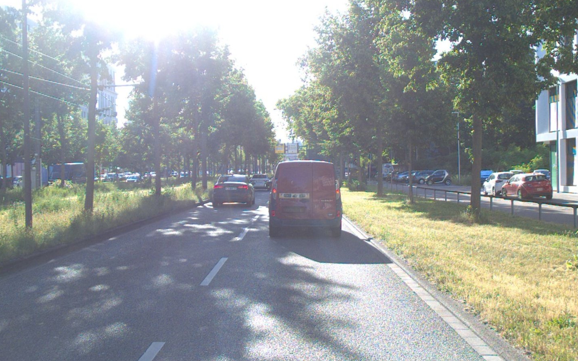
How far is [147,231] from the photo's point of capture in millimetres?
16750

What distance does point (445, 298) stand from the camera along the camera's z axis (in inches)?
308

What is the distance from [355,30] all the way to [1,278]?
30.3m

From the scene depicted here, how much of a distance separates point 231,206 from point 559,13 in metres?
19.7

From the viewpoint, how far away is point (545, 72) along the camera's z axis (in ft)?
62.9

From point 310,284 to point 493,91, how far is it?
351 inches

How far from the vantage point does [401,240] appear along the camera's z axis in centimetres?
1357

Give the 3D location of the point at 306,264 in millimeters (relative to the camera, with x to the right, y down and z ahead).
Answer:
(287, 1335, 10921)

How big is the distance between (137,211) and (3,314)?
12.7 metres

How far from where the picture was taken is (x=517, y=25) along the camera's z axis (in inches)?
621

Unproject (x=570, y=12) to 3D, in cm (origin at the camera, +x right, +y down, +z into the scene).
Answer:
(471, -269, 1069)

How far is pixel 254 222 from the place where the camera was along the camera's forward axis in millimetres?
19650

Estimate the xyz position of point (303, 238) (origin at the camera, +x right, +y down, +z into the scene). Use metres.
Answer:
(0.33, 1.28, 15.01)

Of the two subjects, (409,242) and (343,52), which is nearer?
(409,242)

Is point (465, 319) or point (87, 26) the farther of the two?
point (87, 26)

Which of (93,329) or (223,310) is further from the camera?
(223,310)

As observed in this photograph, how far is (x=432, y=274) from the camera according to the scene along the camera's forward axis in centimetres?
946

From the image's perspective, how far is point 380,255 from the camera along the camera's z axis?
470 inches

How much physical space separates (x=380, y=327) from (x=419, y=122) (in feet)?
71.0

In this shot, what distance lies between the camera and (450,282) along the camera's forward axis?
839 centimetres

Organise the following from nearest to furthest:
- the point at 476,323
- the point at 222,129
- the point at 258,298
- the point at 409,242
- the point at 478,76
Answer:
1. the point at 476,323
2. the point at 258,298
3. the point at 409,242
4. the point at 478,76
5. the point at 222,129

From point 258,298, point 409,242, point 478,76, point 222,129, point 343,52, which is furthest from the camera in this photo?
point 222,129

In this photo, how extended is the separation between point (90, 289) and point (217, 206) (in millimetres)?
20355
